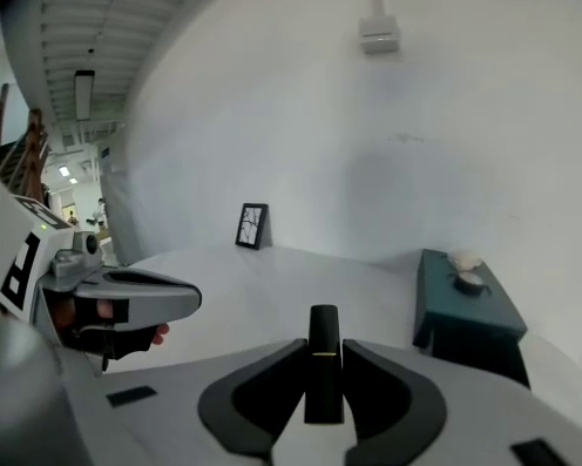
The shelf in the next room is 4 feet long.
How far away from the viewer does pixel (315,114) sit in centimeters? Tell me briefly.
42.6 cm or so.
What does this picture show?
It shows a gripper's view of a white tabletop with a teal box, a small black frame and a second device at the left.
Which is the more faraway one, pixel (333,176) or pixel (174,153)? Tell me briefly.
pixel (174,153)
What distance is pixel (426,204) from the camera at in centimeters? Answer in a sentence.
It's roughly 31.8 cm from the lens.
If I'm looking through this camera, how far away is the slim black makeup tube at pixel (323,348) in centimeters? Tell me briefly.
Depth: 10.0 cm.
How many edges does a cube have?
12 edges
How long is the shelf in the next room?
4 feet
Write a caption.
A gripper holds a slim black tube with a gold band above a white table.
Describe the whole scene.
A black gripper holds a slim dark tube over a white table against a white wall. A dark teal box with small items on top sits to the right, and a black-framed picture stands further back. On the left, a hand is near another gripper-like device with black and white markers.
